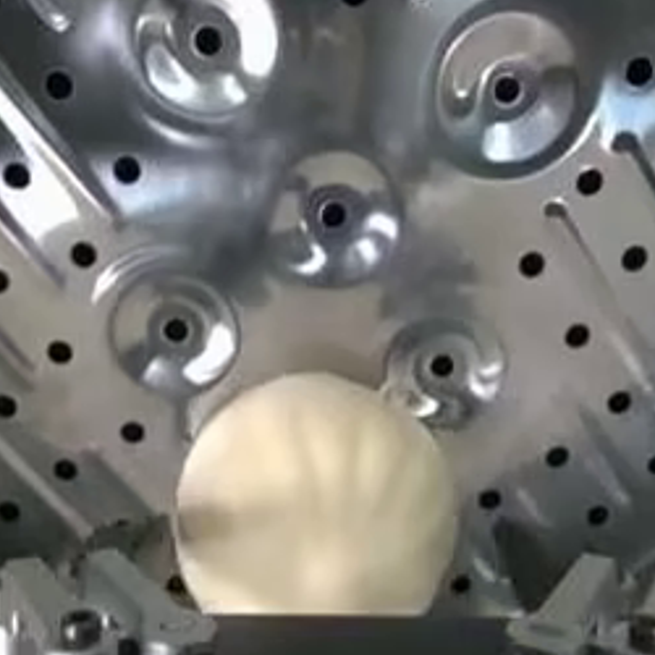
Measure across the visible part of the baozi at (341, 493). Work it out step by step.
True size: about 7.9 cm
Edges: (176, 493), (454, 493)
Size in the image = 454 - 176 = 278 px
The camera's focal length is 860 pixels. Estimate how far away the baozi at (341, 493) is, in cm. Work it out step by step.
Distance from the camera = focal length * true size / size in the image = 860 * 7.9 / 278 = 24.4 cm
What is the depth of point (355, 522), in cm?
23.0
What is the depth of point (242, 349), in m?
0.234
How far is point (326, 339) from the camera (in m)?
0.233
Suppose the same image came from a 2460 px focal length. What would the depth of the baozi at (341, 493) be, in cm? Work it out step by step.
Distance from the camera = focal length * true size / size in the image = 2460 * 7.9 / 278 = 69.9 cm
